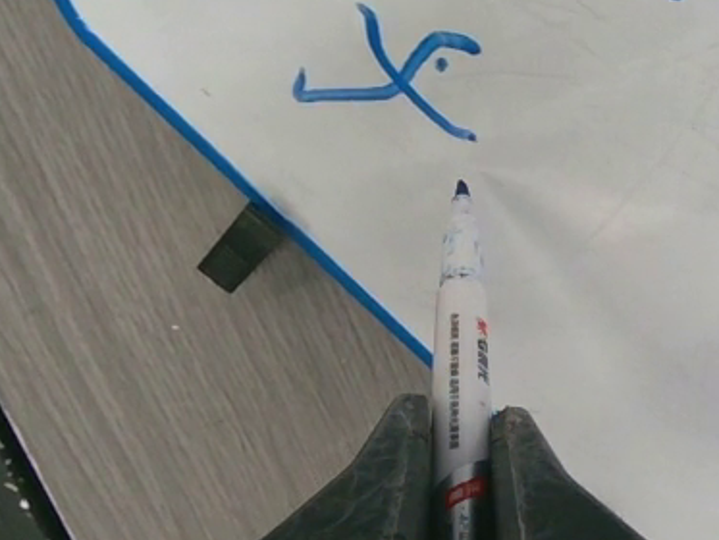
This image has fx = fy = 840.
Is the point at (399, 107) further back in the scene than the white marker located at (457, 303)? yes
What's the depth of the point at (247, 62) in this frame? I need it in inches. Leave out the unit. 8.5
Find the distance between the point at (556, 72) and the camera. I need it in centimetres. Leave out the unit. 16.6
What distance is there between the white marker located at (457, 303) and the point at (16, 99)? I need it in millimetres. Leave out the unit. 172
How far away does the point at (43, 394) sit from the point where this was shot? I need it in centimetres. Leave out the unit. 27.5
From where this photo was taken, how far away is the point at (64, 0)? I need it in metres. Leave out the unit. 0.239
